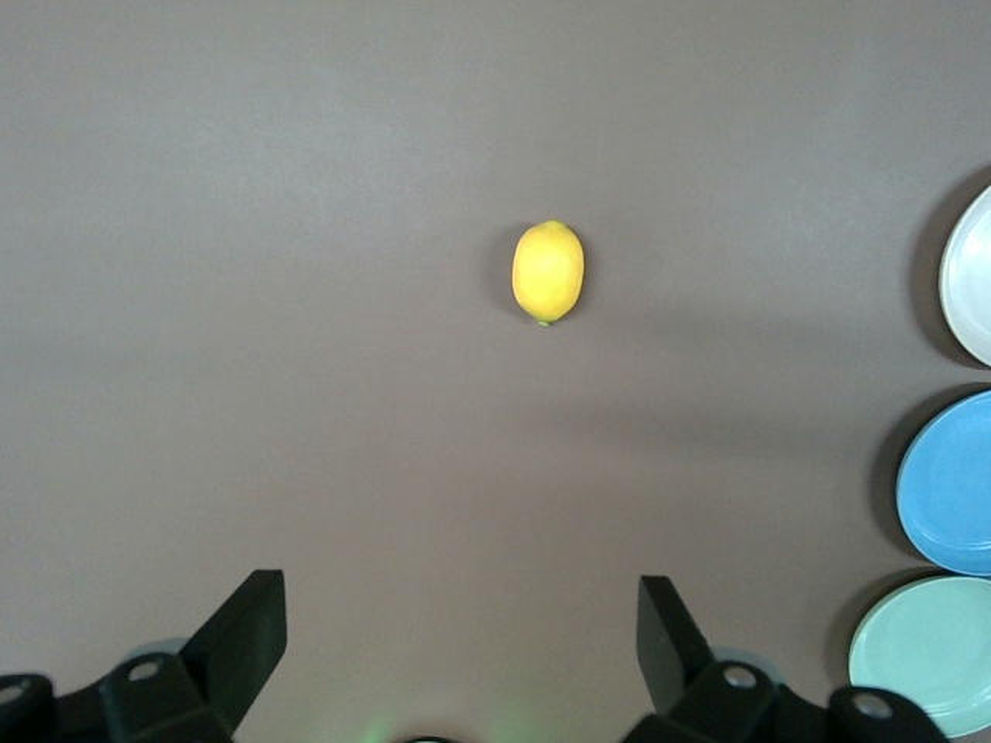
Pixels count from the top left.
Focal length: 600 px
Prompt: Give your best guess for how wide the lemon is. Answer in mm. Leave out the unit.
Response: 60

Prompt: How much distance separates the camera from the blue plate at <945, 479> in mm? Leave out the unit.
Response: 594

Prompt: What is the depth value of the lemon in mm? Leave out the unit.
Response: 508

